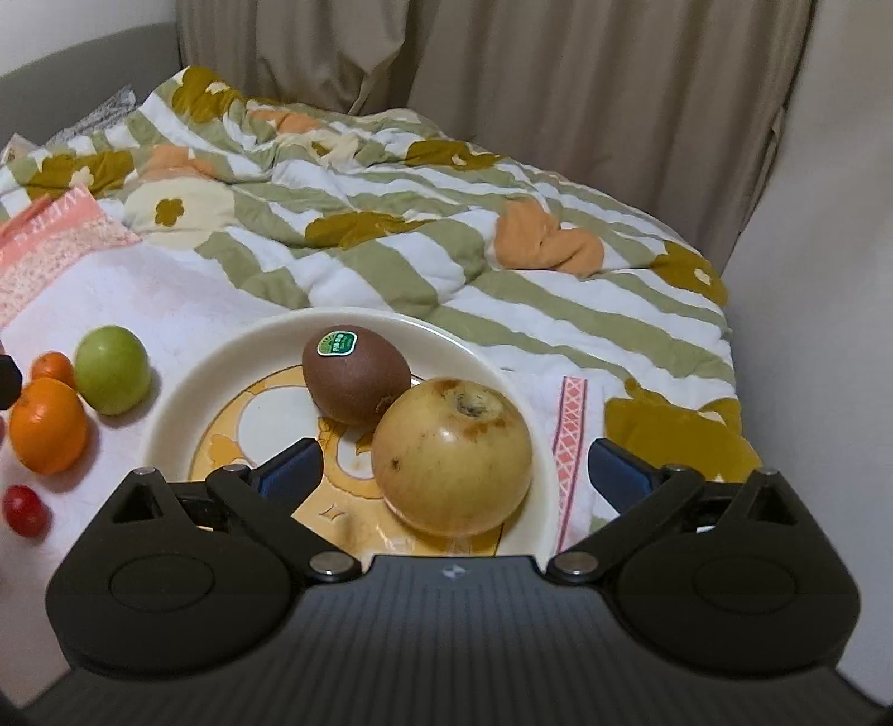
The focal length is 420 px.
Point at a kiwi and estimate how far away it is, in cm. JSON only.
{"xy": [355, 374], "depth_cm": 19.8}
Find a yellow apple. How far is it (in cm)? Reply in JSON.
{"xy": [451, 447], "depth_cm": 15.7}
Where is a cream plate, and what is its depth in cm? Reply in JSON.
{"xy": [243, 404], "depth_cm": 21.4}
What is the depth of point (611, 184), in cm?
116.3
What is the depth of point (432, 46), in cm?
102.1
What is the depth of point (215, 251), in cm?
60.6
